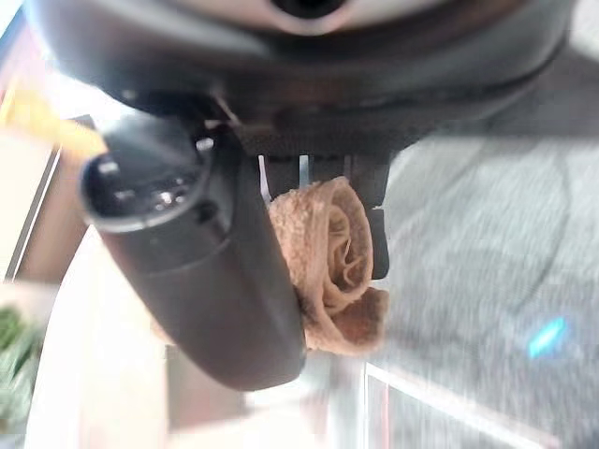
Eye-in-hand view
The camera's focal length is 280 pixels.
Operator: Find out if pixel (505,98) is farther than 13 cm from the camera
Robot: No.
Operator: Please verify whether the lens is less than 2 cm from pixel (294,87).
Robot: No.
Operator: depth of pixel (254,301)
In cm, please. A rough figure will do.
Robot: About 8 cm.
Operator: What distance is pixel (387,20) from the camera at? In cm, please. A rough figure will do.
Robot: About 4 cm.
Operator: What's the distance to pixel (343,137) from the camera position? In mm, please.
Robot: About 73 mm.
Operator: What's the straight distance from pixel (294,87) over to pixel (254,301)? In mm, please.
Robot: About 52 mm.
